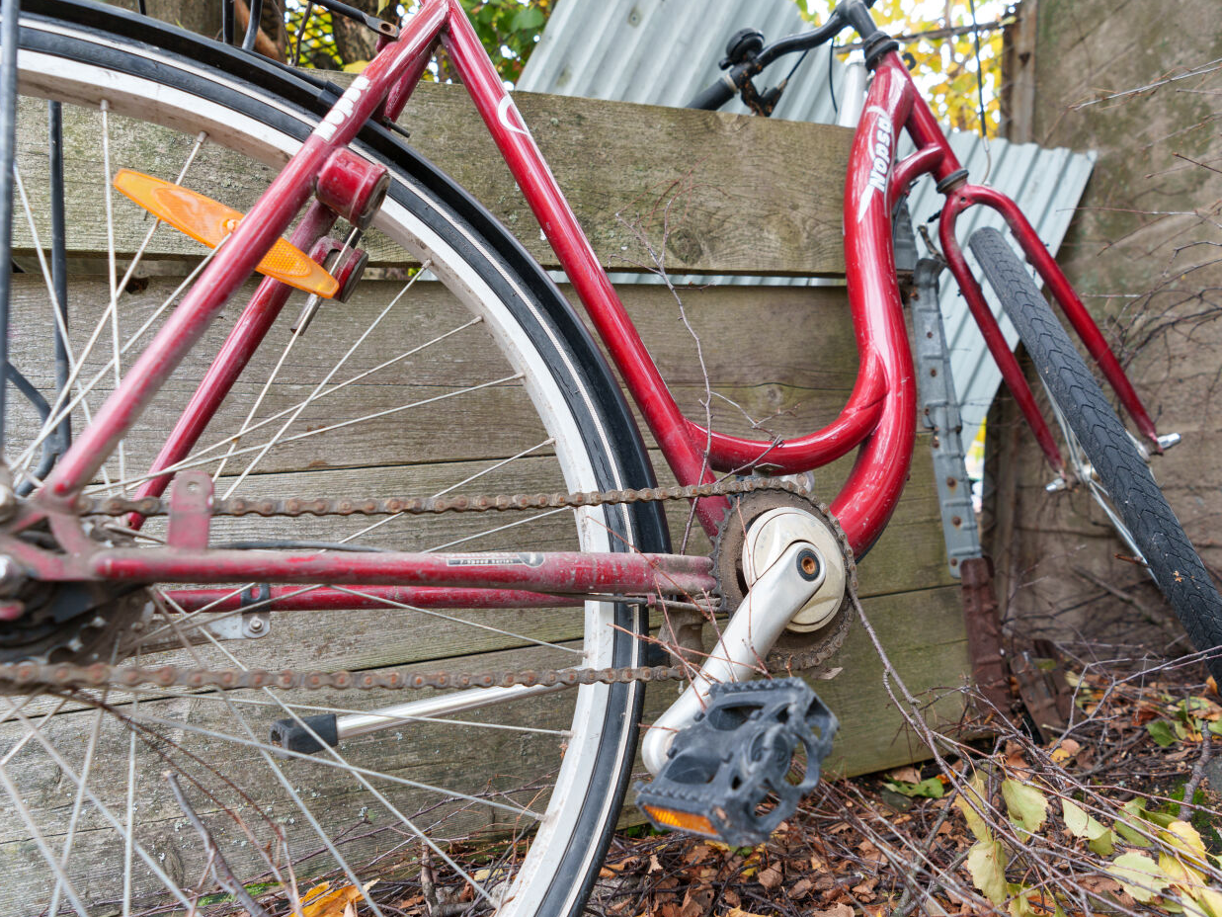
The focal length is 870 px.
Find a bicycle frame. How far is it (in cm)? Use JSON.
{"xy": [611, 320], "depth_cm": 70.8}
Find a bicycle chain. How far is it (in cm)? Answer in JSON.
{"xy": [336, 682], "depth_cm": 54.6}
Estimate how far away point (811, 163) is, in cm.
100.8
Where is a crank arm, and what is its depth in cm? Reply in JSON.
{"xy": [742, 642], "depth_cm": 61.6}
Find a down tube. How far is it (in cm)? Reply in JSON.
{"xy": [876, 310], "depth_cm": 84.5}
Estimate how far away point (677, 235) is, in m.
0.946
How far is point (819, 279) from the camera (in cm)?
102.4
